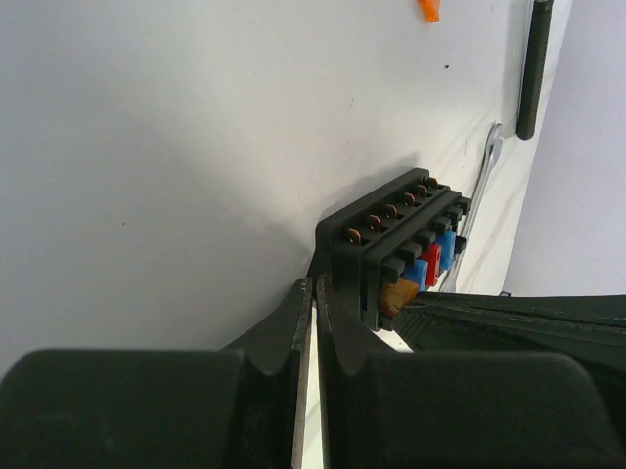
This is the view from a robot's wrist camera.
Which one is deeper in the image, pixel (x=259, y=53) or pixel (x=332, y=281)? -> pixel (x=332, y=281)
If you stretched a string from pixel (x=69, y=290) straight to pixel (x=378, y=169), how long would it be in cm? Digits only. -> 13.5
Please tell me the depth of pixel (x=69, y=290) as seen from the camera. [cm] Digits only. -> 8.1
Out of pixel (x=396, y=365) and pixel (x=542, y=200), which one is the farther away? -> pixel (x=542, y=200)
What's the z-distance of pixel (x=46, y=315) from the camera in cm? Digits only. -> 7.9
